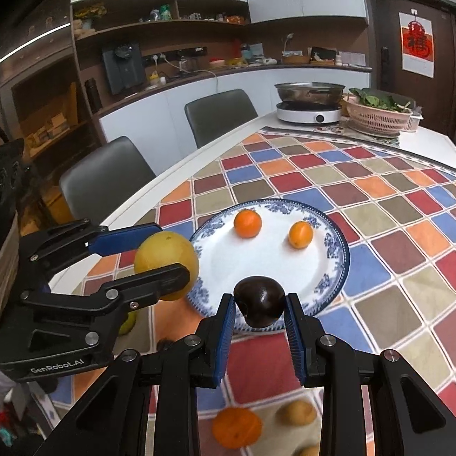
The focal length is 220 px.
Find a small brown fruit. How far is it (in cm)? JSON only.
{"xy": [296, 414], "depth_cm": 13.2}
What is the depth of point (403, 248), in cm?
26.3
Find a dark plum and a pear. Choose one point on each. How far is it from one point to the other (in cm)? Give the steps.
Dark plum: at (260, 305), depth ≈ 10.7 cm
Pear: at (165, 249), depth ≈ 12.7 cm
Difference in the image plane ≈ 6.5 cm
Depth difference = 12.7 − 10.7 = 2.0 cm
Total distance = √(difference in the image plane² + depth difference²) = √(6.5² + 2.0²) = 6.8 cm
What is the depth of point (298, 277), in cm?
25.2
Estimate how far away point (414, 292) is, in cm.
21.4
